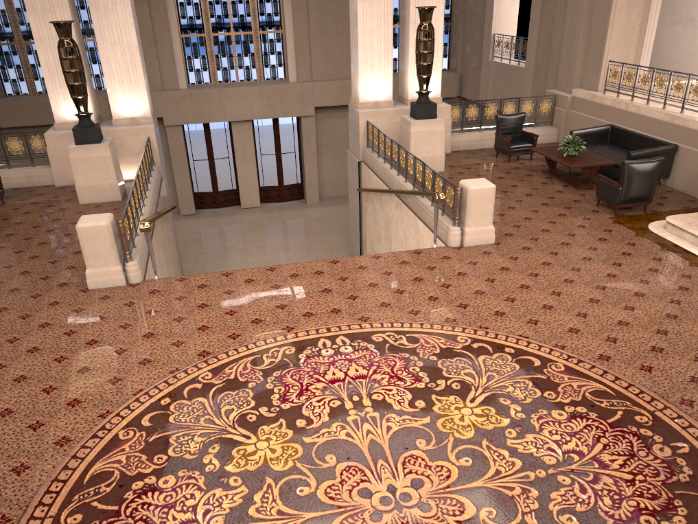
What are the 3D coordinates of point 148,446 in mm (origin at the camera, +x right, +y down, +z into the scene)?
(-1596, 1459, 4681)

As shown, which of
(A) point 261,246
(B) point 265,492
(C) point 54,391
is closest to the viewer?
(B) point 265,492

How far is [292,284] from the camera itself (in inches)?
290

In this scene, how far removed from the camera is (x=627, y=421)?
480 cm

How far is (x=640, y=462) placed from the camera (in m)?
4.35

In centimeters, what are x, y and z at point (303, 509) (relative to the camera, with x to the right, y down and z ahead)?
(-31, 170, 401)

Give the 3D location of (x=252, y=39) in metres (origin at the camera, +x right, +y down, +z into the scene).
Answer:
(-2.83, -6.50, 18.70)

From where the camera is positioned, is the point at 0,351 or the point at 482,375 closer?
the point at 482,375

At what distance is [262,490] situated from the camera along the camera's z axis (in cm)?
420

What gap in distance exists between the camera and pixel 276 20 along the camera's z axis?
61.2 feet

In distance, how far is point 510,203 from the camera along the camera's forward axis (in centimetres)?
996

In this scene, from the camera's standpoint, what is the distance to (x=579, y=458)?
441 cm

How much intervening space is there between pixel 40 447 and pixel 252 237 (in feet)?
42.1

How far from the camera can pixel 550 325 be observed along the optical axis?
626 centimetres

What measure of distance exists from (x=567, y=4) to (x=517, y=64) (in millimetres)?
3213

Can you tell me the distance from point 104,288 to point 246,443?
3688 mm

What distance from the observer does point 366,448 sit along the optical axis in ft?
15.0

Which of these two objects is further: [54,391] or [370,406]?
[54,391]

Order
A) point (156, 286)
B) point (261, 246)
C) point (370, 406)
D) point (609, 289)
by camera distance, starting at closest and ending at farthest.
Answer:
point (370, 406), point (609, 289), point (156, 286), point (261, 246)

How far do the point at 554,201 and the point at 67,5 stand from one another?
8.89 meters

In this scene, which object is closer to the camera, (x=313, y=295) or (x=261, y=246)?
(x=313, y=295)

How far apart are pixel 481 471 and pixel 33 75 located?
18.0 m

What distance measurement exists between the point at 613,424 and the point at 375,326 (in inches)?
99.4
